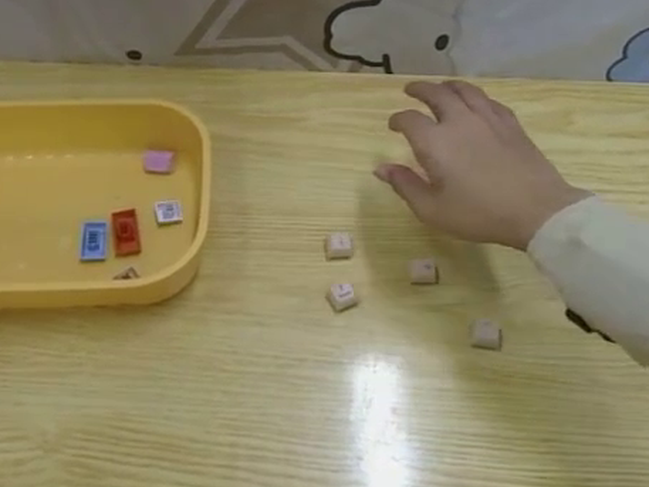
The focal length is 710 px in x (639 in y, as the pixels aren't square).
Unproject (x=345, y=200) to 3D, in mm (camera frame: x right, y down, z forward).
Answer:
(16, -37, 541)

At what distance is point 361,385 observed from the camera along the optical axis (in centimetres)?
47.2

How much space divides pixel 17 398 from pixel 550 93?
1.609ft

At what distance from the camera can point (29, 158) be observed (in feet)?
1.726

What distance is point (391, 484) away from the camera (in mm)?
445

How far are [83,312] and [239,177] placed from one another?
159 millimetres

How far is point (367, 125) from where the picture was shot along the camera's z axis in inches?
22.69

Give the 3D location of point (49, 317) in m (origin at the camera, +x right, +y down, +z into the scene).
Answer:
(-0.188, 0.055, 0.486)

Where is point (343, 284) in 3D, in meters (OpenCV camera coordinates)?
(0.013, 0.030, 0.490)

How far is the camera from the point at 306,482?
0.444 m

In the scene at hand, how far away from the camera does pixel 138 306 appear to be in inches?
19.39

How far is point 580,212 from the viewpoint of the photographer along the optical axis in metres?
0.351

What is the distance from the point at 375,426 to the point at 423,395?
0.125 feet

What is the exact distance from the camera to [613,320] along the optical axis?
13.54 inches

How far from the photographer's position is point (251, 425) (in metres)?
0.459
